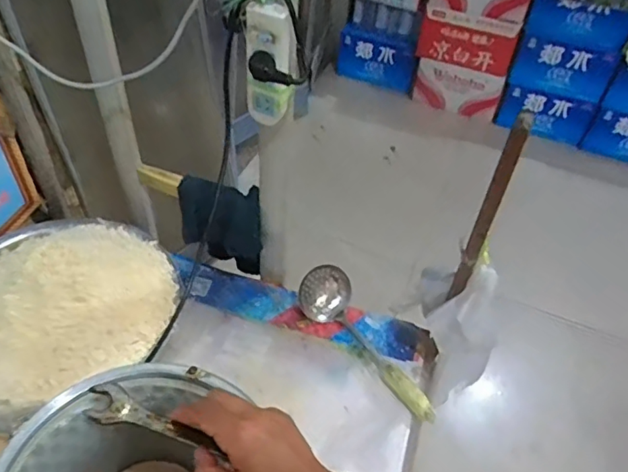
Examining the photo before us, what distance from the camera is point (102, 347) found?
0.832 m

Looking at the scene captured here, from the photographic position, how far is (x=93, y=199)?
116.4 centimetres

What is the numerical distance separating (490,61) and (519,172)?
1.842ft

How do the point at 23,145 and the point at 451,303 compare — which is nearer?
the point at 451,303

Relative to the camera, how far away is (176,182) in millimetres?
1020

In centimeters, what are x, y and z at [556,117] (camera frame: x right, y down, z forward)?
(104.9, -51.2, 229.9)

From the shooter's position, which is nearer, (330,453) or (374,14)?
(330,453)

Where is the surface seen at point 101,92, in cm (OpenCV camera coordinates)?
(-36.6, -24.8, 91.4)

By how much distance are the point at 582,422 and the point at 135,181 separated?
59.42 inches

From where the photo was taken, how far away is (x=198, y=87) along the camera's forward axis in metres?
1.356

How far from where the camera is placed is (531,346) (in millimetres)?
1663

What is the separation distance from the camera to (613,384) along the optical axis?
1.645 metres

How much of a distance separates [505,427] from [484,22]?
4.995 feet

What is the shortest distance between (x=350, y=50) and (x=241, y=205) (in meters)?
1.769

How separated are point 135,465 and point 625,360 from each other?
1.621 m

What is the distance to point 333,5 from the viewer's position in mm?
2465

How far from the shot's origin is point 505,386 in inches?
64.79

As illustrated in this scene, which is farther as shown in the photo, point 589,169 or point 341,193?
point 589,169

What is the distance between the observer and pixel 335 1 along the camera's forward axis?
2453 mm

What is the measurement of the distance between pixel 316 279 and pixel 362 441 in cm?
30.9

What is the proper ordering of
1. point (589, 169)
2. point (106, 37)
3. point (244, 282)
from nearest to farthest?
1. point (106, 37)
2. point (244, 282)
3. point (589, 169)

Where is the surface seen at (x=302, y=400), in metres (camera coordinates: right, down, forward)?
(-0.021, 0.290, 0.938)

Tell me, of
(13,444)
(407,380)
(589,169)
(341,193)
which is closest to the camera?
(13,444)
